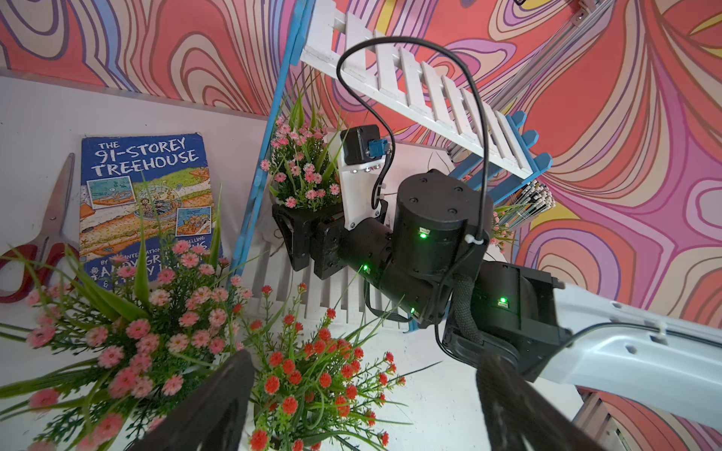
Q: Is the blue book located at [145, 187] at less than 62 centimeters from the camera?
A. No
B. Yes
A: B
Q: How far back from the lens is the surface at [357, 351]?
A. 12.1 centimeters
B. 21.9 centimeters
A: B
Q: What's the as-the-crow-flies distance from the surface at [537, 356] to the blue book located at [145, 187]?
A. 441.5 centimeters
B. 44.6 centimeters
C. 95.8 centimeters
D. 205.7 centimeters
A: B
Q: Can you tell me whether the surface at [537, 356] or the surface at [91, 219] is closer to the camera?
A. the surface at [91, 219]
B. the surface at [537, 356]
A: B
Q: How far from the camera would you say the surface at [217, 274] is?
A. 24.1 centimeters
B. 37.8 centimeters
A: A
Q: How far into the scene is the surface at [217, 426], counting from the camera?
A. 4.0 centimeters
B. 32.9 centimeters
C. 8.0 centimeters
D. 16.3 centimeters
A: C
